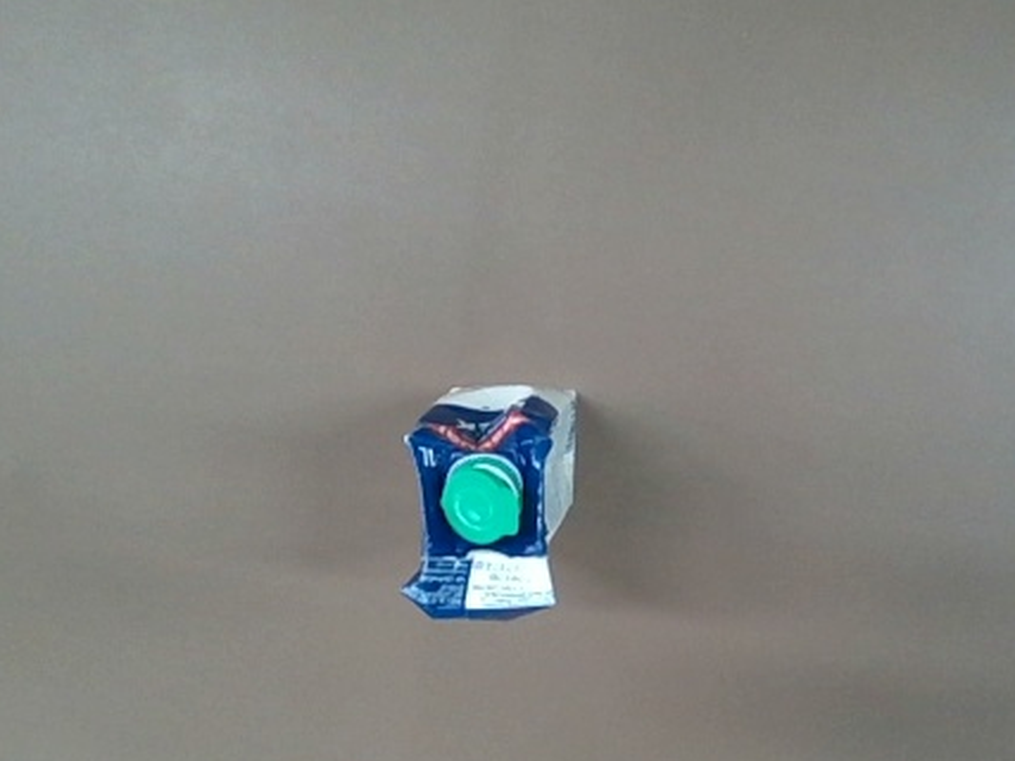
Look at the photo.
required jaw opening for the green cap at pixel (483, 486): 3 cm
